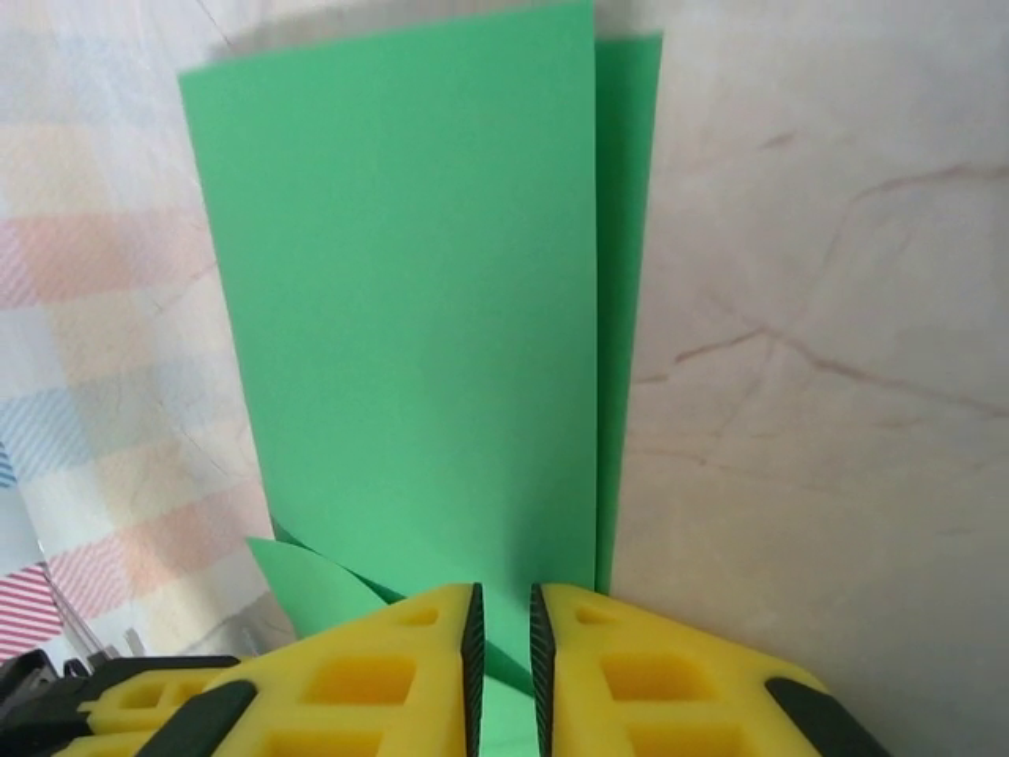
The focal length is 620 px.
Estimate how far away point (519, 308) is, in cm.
7.6
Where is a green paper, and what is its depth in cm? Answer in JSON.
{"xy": [398, 180], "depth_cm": 8.5}
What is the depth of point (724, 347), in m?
0.06
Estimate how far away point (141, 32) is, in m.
0.14
